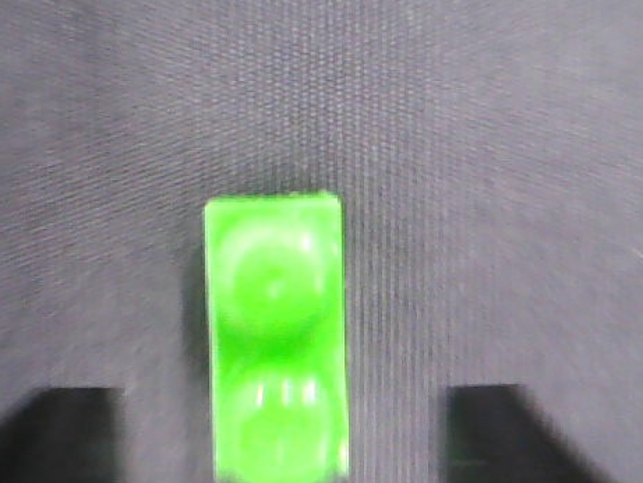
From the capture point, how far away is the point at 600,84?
175mm

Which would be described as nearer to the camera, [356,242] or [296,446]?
[296,446]

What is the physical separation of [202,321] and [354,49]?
8.0cm

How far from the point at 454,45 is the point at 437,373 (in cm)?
8.4

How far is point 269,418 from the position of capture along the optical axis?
141mm

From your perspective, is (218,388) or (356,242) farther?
(356,242)

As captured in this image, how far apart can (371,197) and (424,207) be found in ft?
0.045

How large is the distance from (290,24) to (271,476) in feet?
0.351

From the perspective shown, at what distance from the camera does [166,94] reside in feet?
0.567

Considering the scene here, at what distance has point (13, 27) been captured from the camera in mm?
171

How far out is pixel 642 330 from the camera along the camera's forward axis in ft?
0.601

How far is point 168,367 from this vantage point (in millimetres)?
181

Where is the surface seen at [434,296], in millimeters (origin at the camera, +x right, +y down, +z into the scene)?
(29, 14, 180)

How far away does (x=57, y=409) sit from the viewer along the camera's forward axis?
0.317 feet

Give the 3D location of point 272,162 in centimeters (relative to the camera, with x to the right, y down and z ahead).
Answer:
(-1.3, -2.0, 17.6)

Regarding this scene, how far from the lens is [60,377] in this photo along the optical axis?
0.597 feet

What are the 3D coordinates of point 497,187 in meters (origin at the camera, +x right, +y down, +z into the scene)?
(0.044, -0.014, 0.178)

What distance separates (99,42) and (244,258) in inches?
2.92

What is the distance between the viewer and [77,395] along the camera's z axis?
0.100m

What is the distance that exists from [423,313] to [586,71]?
72 millimetres

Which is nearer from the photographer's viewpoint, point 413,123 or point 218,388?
point 218,388
